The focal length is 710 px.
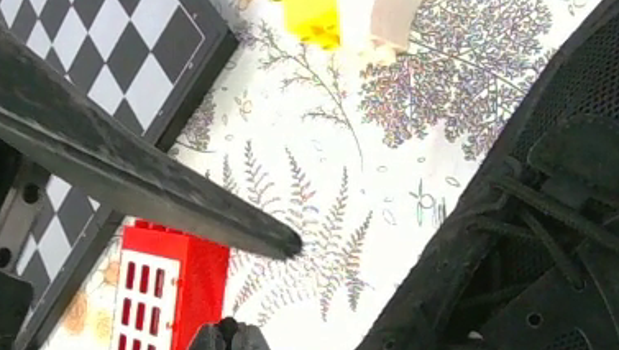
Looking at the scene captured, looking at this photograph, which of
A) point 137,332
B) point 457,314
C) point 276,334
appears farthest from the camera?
point 137,332

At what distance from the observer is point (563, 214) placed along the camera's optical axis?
0.206 m

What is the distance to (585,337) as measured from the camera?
0.205 meters

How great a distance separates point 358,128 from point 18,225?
0.203 meters

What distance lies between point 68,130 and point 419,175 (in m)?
0.214

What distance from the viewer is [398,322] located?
8.69 inches

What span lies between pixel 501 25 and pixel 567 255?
0.140m

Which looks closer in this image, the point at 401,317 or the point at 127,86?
the point at 401,317

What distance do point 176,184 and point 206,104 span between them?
0.971 ft

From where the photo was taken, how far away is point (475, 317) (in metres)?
0.213

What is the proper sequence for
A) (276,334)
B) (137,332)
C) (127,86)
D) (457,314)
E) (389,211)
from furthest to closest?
(127,86) → (137,332) → (276,334) → (389,211) → (457,314)

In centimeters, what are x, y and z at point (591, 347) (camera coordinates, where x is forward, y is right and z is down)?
(20.4, 7.9, 4.9)

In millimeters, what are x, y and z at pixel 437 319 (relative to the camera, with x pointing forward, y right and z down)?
(212, 37, 43)

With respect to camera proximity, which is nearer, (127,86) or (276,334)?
(276,334)

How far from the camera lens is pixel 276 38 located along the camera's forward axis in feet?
1.324

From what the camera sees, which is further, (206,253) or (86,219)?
(86,219)

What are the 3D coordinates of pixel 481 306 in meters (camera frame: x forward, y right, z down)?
(0.214, 0.051, 0.039)

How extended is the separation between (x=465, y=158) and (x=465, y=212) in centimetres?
8.9

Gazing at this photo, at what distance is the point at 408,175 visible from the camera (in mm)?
336

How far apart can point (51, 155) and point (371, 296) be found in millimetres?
220

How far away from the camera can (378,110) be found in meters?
0.352

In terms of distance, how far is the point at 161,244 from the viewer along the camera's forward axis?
398mm

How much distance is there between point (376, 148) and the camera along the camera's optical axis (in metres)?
0.350
